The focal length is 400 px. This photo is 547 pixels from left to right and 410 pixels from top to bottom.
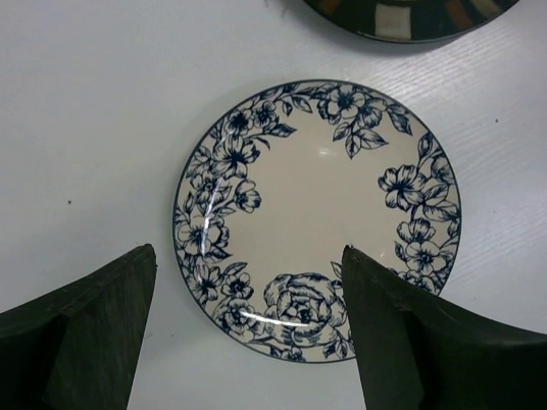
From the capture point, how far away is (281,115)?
0.973 ft

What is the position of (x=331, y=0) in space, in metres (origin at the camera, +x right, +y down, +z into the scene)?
(0.040, -0.143, 0.279)

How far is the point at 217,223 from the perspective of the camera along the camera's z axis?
0.31 metres

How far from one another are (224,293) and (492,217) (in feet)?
0.73

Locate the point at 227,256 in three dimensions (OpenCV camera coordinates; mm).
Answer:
(-37, 41, 314)

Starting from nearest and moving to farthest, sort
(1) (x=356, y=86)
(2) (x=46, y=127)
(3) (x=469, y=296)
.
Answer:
(1) (x=356, y=86) < (2) (x=46, y=127) < (3) (x=469, y=296)

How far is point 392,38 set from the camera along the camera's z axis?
0.28m

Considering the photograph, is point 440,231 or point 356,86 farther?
point 440,231

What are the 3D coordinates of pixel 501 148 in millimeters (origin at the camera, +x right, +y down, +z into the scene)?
(179, -45, 316)

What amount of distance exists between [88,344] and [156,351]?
26.4 centimetres

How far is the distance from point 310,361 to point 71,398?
0.25 m

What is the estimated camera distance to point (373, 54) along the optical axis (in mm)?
304

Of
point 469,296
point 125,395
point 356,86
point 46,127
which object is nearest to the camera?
point 125,395

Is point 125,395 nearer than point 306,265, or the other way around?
point 125,395

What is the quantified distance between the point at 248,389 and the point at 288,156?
20.0 cm

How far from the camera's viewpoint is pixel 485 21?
11.02 inches

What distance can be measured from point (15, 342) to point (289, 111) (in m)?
0.25

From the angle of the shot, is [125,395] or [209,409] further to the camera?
[209,409]

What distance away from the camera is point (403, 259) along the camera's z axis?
31.8cm

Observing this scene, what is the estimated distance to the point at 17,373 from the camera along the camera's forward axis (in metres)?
0.07

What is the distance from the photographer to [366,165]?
309 millimetres

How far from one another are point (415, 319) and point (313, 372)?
283 mm

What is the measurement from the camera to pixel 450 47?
30.5cm
